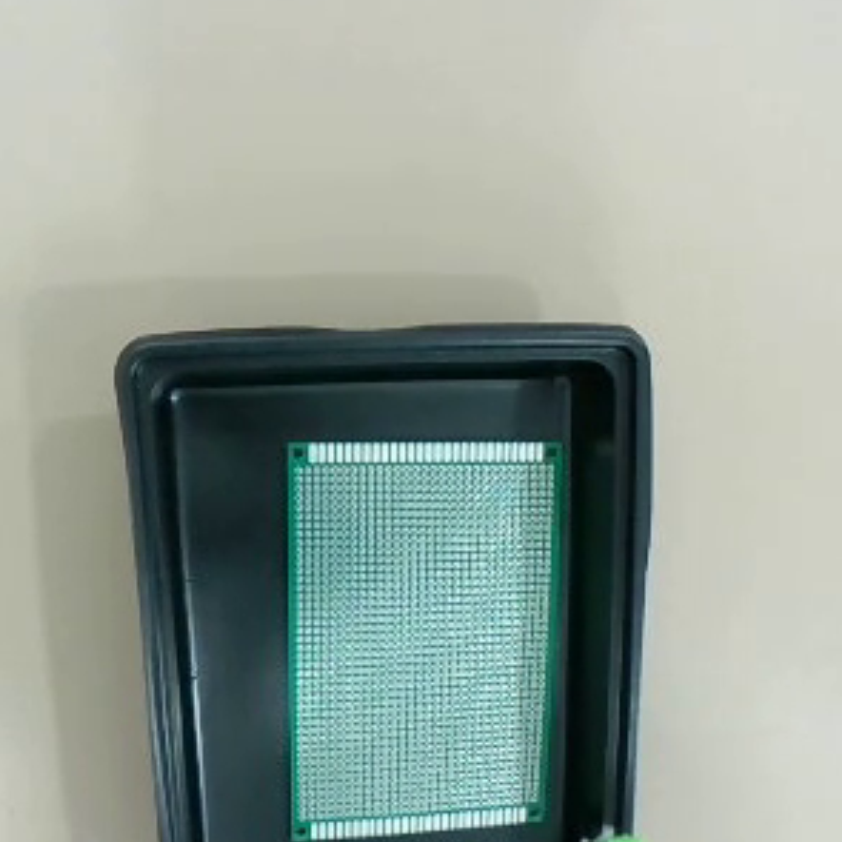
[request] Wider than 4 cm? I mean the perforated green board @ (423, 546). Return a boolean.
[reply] true
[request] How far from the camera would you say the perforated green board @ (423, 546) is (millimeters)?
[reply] ~291 mm
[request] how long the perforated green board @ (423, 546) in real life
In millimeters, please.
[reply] ~118 mm
